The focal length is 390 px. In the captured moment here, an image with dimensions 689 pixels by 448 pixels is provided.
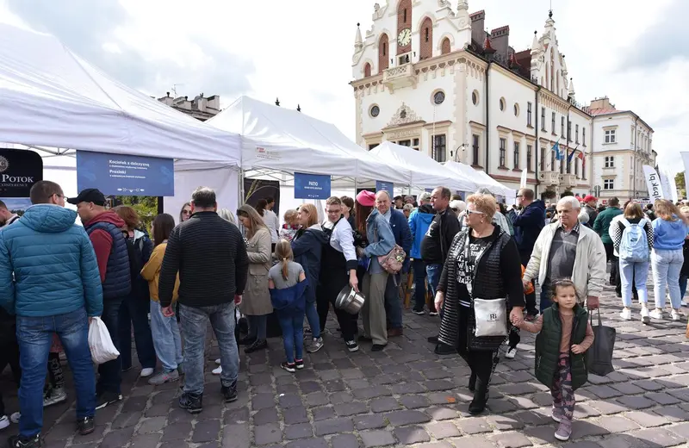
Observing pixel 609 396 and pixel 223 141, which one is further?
pixel 223 141

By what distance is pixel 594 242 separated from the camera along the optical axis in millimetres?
3461

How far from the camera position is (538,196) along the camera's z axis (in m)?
33.7

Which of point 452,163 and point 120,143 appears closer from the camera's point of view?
point 120,143

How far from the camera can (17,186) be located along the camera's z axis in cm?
390

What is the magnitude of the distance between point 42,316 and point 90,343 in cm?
36

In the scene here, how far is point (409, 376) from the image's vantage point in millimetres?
3818

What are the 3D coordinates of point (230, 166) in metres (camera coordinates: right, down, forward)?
(-1.65, -0.83, 5.71)

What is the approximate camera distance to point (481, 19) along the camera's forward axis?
3017 cm

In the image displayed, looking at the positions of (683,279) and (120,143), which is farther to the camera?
(683,279)

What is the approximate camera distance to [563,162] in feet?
123

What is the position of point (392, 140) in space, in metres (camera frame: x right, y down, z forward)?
(3.31, -5.82, 27.28)

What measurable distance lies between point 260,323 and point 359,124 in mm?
26054

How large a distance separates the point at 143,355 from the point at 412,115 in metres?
25.1

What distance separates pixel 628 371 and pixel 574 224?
166 centimetres

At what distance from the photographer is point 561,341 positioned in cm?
277

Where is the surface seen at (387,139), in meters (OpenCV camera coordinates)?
(3.02, -5.90, 27.38)

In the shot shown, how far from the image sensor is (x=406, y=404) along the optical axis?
3.28m

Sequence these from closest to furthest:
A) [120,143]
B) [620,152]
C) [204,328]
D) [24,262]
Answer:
[24,262] < [204,328] < [120,143] < [620,152]

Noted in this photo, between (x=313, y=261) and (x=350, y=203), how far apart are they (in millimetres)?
1804

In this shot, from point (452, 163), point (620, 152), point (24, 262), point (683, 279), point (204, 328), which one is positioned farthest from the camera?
point (620, 152)

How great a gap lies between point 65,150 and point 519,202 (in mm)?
6377

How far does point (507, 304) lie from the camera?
115 inches
